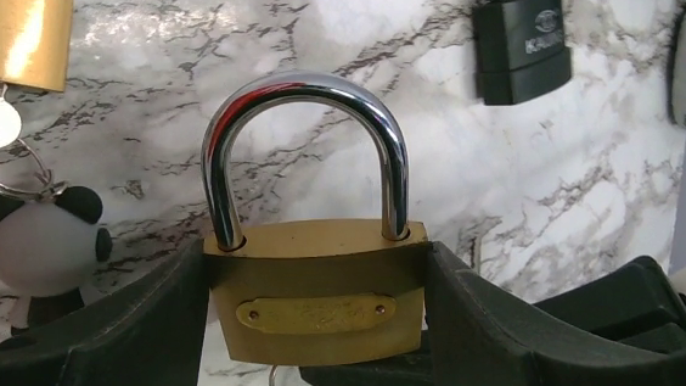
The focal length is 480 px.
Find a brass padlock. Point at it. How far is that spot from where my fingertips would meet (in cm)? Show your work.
Where the fingertips would meet: at (318, 254), depth ≈ 14.9 cm
Brass padlock: at (324, 291), depth ≈ 14.0 cm
Forward = object depth − fingertip depth = 14.0 − 14.9 = -0.9 cm
Right of the fingertips ≈ 0.2 cm
Down from the fingertips ≈ 1.0 cm
Distance = √(forward² + right² + down²) = √((-0.9)² + 0.2² + 1.0²) = 1.4 cm
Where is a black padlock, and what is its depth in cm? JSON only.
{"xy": [523, 55], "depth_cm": 22.5}
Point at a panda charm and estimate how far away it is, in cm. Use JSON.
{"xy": [45, 246], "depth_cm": 12.1}
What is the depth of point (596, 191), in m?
0.355
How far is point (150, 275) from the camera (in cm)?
11.4
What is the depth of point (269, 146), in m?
0.180
